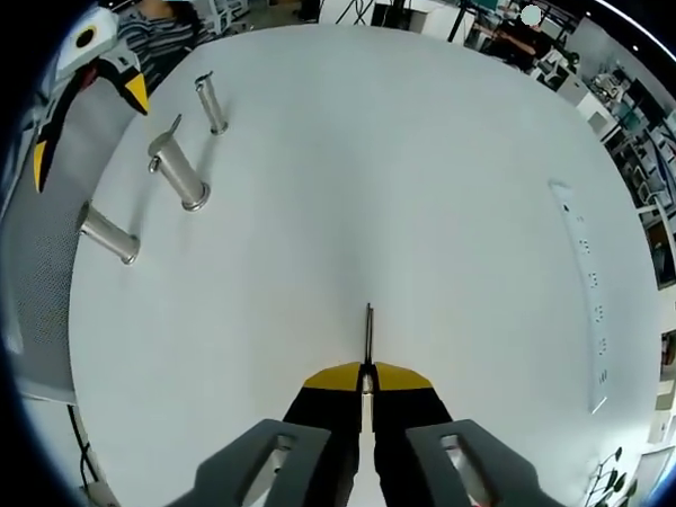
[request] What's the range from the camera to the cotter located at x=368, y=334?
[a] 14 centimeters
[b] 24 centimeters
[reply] [a] 14 centimeters
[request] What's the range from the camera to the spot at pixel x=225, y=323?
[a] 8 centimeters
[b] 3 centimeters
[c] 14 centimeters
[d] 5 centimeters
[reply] [c] 14 centimeters
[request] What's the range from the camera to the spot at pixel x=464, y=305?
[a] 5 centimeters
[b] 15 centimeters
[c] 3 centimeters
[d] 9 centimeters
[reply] [b] 15 centimeters
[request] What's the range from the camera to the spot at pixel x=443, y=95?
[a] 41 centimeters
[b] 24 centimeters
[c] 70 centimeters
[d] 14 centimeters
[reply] [b] 24 centimeters
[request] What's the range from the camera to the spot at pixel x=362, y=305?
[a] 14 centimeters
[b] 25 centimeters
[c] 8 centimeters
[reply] [a] 14 centimeters
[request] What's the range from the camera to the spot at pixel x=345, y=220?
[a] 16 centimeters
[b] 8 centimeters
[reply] [a] 16 centimeters
